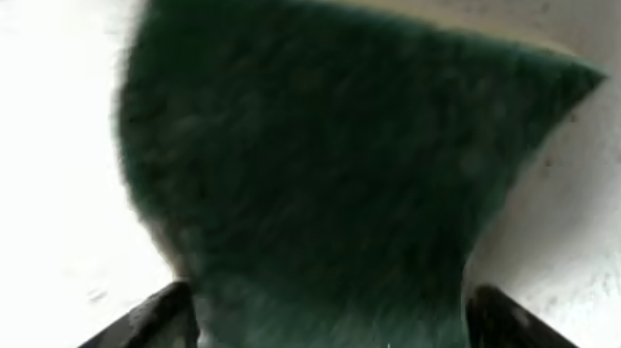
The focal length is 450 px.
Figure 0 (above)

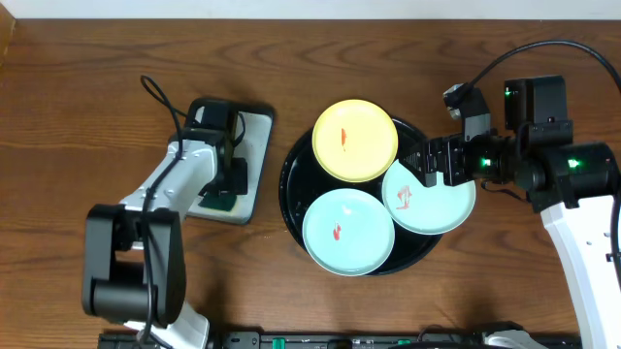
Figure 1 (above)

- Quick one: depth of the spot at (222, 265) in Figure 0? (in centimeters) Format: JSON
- {"result_cm": 9.6}
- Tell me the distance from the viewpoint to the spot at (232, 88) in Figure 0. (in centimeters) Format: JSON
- {"result_cm": 8.3}
